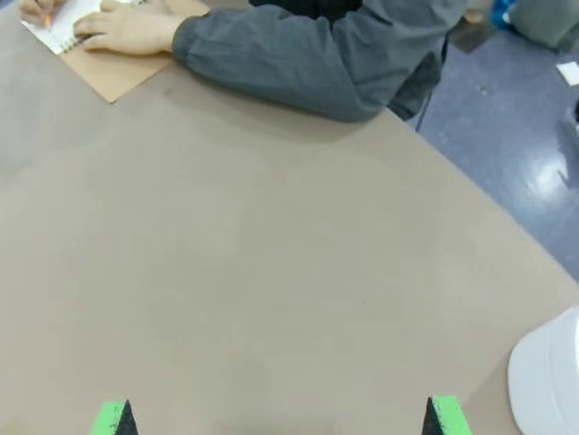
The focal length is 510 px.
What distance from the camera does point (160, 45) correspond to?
2.013 ft

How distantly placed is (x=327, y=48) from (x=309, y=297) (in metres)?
0.271

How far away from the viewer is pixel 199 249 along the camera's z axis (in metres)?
0.529

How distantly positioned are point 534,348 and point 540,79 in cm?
183.6

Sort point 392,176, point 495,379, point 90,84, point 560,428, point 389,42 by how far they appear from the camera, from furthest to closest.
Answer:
1. point 90,84
2. point 392,176
3. point 389,42
4. point 495,379
5. point 560,428

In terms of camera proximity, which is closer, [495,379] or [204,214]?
[495,379]

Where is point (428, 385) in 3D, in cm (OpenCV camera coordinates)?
(14.0, 16.5, 47.4)

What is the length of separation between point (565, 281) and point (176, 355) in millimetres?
443

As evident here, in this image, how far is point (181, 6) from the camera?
2.277ft

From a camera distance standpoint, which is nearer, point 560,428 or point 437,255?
point 560,428

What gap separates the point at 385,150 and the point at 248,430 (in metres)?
0.351

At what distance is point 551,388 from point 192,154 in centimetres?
45.1

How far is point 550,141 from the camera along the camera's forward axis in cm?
176.0

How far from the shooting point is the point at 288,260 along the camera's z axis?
52.8 cm

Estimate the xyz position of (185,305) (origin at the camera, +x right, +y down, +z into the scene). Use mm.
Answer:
(-106, 88, 501)

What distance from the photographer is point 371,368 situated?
0.480 meters

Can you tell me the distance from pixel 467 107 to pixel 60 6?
1.506 m

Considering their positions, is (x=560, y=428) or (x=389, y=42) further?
(x=389, y=42)

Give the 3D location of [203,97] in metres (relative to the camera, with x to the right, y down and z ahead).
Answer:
(-0.107, -0.151, 0.620)

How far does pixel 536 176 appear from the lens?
5.523 ft

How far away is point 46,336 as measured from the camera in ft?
1.568

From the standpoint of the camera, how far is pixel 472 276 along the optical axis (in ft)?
1.735

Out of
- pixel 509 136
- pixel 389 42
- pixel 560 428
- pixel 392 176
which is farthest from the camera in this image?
pixel 509 136
